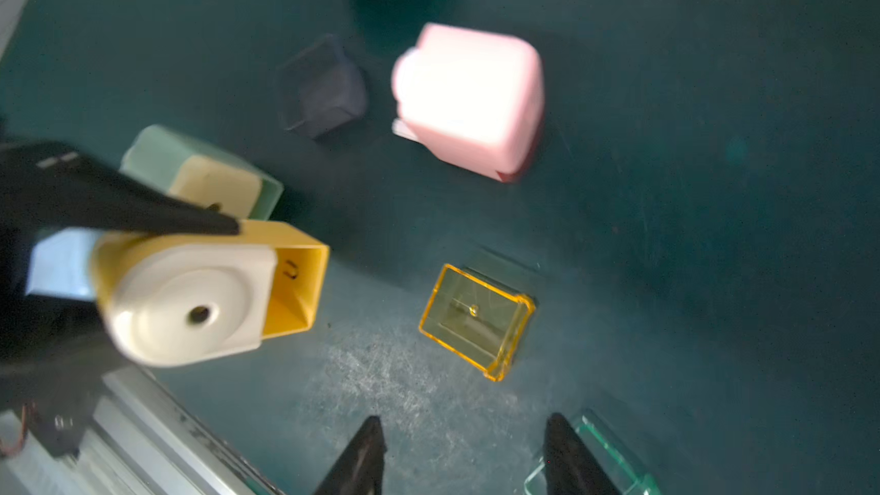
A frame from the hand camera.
Quick check: width of the yellow pencil sharpener at x=476, y=316? In cm, please. Just the number. Answer: 6.8
How far from the camera would you say the yellow pencil sharpener at x=476, y=316 is? In cm, please. Just the number. Answer: 23.9
